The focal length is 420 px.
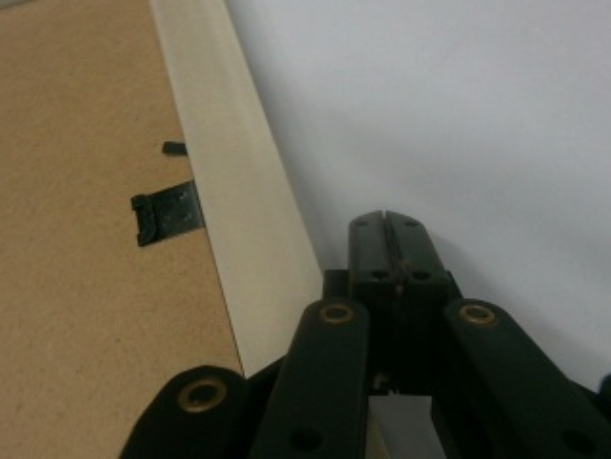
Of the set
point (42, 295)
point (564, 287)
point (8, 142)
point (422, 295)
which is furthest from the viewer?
point (8, 142)

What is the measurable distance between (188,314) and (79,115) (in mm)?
102

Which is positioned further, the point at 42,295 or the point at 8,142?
the point at 8,142

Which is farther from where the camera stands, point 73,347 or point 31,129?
point 31,129

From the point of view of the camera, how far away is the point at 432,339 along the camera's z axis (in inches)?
3.01

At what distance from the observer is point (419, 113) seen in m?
0.136

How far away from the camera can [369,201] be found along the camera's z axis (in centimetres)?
12.5

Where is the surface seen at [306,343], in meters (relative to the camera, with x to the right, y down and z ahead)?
(0.000, 0.018, 0.066)

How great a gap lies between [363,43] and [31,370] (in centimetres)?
14.7

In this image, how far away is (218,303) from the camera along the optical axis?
0.397ft

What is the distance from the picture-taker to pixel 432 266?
0.081 metres

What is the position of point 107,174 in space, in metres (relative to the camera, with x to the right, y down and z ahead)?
(-0.071, -0.020, 0.156)

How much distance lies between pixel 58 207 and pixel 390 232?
12.0 cm

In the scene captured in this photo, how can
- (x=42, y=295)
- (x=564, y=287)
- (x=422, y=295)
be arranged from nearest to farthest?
1. (x=422, y=295)
2. (x=564, y=287)
3. (x=42, y=295)

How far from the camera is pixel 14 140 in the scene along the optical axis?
0.171 m

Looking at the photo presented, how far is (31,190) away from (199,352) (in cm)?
9.6

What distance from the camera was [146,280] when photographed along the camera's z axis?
0.427 ft

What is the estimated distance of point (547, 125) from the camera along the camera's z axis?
4.97 inches

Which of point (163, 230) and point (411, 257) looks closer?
point (411, 257)

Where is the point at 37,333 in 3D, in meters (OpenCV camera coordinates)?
(-0.078, 0.030, 0.127)

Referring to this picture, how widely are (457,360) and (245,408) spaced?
33 millimetres

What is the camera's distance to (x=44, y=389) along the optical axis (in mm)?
116

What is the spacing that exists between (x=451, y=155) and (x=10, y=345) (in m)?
0.143
